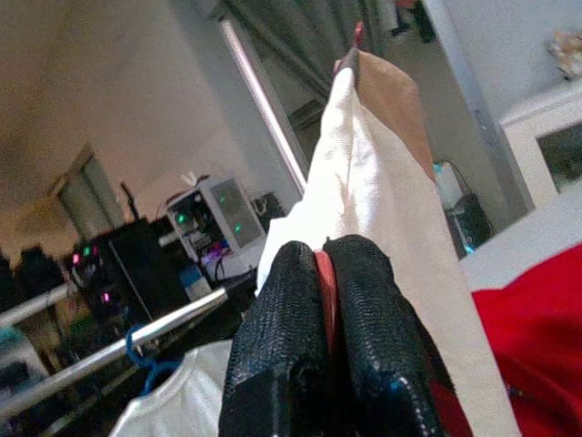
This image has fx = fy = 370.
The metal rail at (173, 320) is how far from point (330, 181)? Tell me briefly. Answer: They're about 49.2cm apart.
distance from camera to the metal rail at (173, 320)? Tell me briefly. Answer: The metal rail at (173, 320) sits about 57.5cm away.
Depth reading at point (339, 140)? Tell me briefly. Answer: Close to 18.3cm.
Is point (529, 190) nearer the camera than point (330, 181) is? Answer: Nope.
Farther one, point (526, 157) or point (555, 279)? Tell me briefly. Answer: The more distant is point (526, 157).
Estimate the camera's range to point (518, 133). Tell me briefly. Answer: Around 101.3cm.
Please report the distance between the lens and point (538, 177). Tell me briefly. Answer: 101.6cm or so.
